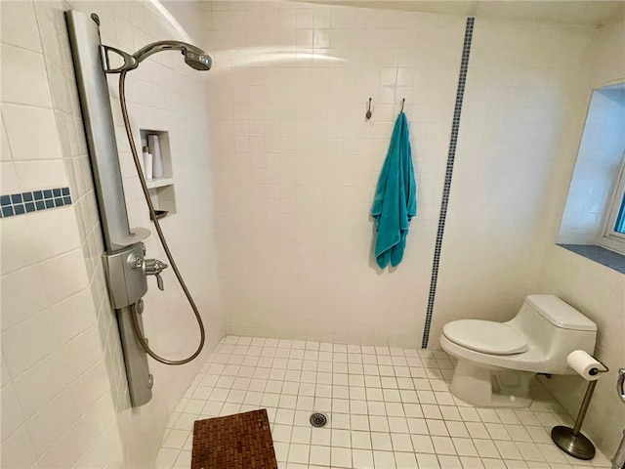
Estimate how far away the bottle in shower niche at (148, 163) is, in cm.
147.5
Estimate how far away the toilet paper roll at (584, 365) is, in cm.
149.2
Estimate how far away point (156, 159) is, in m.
1.547
